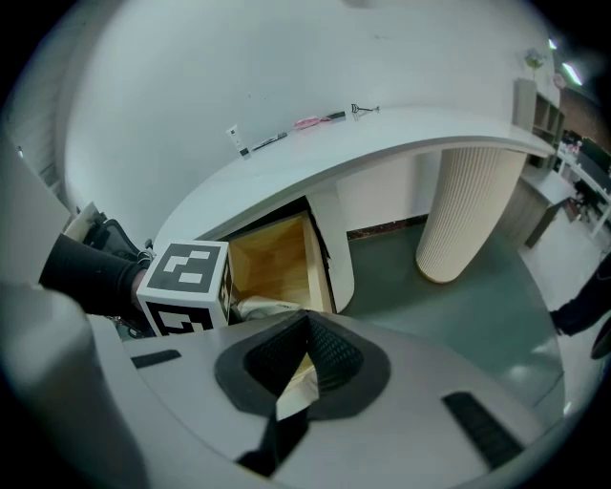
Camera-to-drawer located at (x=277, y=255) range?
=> 396mm.
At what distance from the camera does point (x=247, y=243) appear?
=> 367mm.
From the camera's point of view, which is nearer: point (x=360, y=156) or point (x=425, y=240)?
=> Point (x=360, y=156).
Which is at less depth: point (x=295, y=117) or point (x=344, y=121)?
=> Point (x=344, y=121).
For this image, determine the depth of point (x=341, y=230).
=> 428mm.
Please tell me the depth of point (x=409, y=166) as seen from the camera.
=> 608mm.
